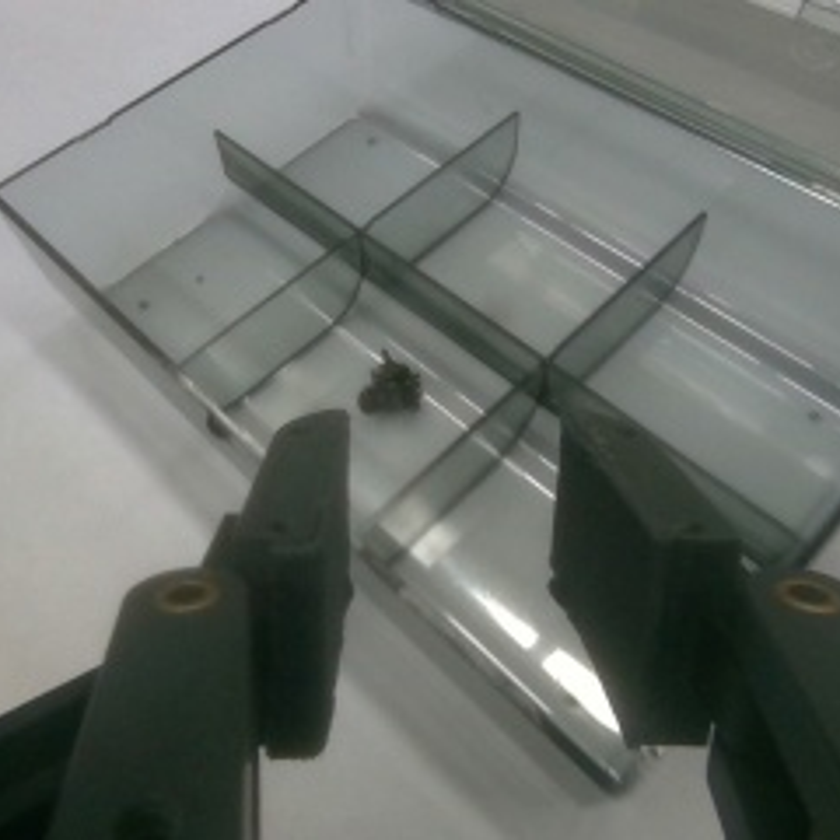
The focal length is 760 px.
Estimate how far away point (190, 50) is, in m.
0.28
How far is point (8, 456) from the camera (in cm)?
19.5
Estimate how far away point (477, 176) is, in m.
0.21
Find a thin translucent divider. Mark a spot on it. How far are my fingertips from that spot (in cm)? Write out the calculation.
Where the fingertips would meet: pixel (447, 464), depth ≈ 11.2 cm
Thin translucent divider: pixel (309, 306), depth ≈ 19.1 cm
Forward = object depth − fingertip depth = 19.1 − 11.2 = 7.9 cm
Right of the fingertips ≈ -2.8 cm
Down from the fingertips ≈ -3.5 cm
Distance = √(forward² + right² + down²) = √(7.9² + (-2.8)² + (-3.5)²) = 9.1 cm
